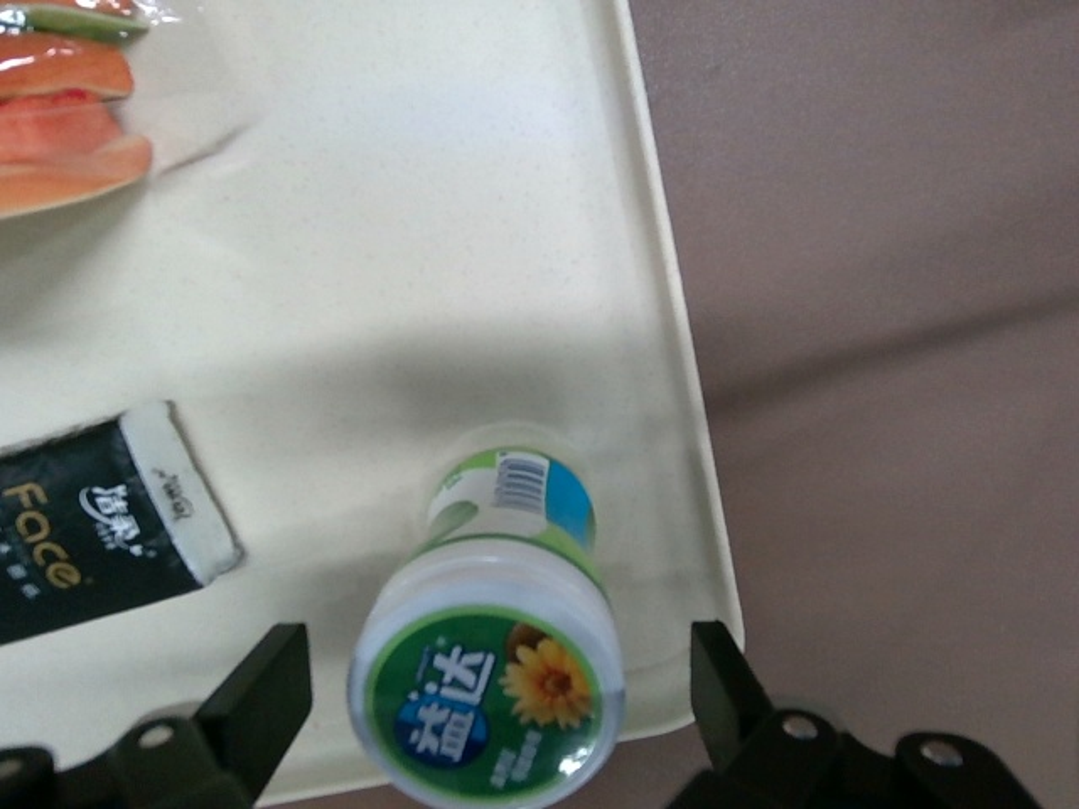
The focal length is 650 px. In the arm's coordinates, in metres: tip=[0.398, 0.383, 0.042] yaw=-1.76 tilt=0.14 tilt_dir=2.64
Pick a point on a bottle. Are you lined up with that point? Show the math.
Bottle: at (489, 658)
Spot straight below the gripper: (506, 628)
Error right in the image ≈ 0.001 m
Error up in the image ≈ 0.015 m (measured parallel to the ground, though from here the point appears below the landing spot)
Image right, in the arm's axes = (cos(yaw), sin(yaw)) = (cos(-1.76), sin(-1.76)) = (-0.188, -0.982)
Image up, in the arm's axes = (-sin(yaw), cos(yaw)) = (0.982, -0.188)
Move = error right · image right + error up · image up = 0.001 · (-0.188, -0.982) + 0.015 · (0.982, -0.188) = (0.015, -0.004) m
New position = tip + move = (0.398, 0.383) + (0.015, -0.004) = (0.413, 0.379) m
Length of the move = √(0.015² + (-0.004)²) = 0.016 m
Lined up (within 0.02 m)? 0.016 < 0.02, so yes
